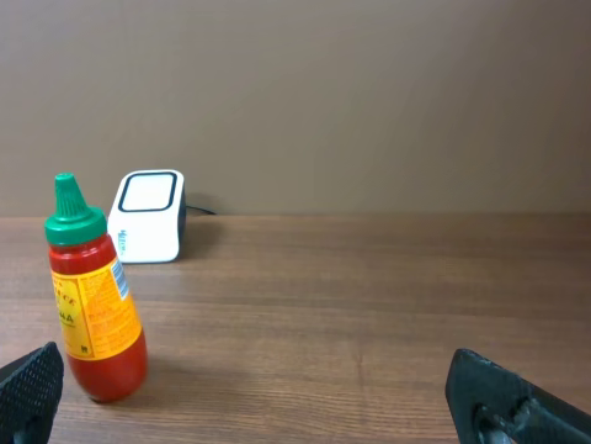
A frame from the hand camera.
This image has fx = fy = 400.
Can you tell how far the spot at [550, 88] is from the camera?
[A] 57.1 cm
[B] 26.9 cm
[A] 57.1 cm
How far away does the spot at [26, 387] sit from the point where this was shot?
[A] 2.9 cm
[B] 4.7 cm
[C] 7.5 cm
[D] 1.8 cm
[C] 7.5 cm
For the spot at [358, 403] and the spot at [5, 249], whose distance to the camera is larger?
[A] the spot at [358, 403]
[B] the spot at [5, 249]
[B] the spot at [5, 249]
depth from camera for the spot at [211, 363]
[A] 18.5 cm
[B] 66.6 cm
[C] 9.8 cm
[D] 35.1 cm
[D] 35.1 cm
Find the depth of the spot at [287, 307].
[A] 28.0 cm
[B] 65.1 cm
[C] 42.7 cm
[C] 42.7 cm
How far is the spot at [426, 200] from where the picture was taken?
[A] 64.1 cm
[B] 43.8 cm
[A] 64.1 cm
